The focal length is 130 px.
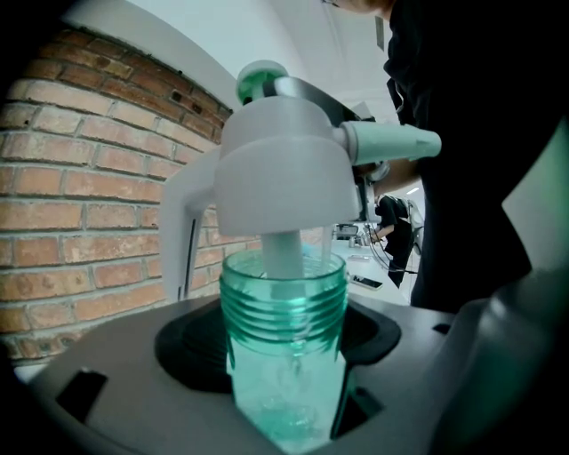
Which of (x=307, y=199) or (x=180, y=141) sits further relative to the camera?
(x=180, y=141)

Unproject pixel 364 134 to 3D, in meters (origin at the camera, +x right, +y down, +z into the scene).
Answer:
(0.051, -0.059, 0.067)

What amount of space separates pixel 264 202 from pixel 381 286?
621mm

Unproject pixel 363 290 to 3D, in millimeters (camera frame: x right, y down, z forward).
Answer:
(312, 242, 449)

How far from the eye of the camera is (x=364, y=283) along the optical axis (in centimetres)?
48.6

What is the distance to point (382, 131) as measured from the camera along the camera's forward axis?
0.064m

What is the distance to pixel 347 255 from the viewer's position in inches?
41.35

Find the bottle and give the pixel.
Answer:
(283, 355)

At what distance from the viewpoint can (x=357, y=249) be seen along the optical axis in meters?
1.311

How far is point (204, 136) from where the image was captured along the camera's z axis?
1.120 feet

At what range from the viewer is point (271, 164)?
0.049m

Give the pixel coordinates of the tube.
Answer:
(285, 252)

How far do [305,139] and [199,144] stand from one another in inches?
17.51

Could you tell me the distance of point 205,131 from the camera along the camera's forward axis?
344 millimetres

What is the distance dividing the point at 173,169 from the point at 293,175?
388 mm

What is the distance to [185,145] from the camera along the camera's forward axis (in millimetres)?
292

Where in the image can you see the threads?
[283,306]

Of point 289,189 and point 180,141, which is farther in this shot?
point 180,141

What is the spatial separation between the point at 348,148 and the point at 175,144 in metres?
0.418
